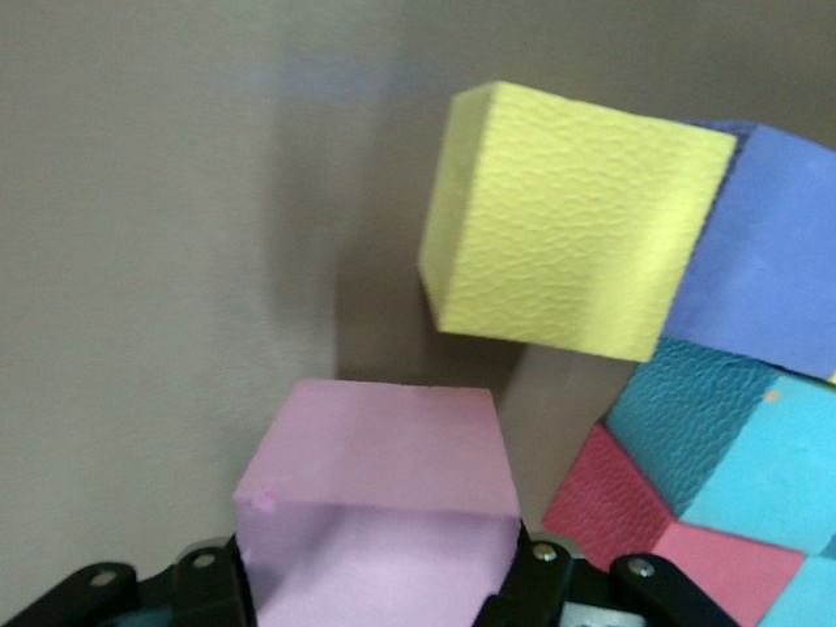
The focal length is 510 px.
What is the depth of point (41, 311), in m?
0.186
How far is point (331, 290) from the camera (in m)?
0.193
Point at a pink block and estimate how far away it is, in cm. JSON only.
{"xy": [380, 502], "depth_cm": 10.3}
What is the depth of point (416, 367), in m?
0.208
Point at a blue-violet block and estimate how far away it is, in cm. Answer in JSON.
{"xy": [771, 250], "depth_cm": 13.2}
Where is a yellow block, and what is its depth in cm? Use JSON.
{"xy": [575, 222], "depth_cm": 12.1}
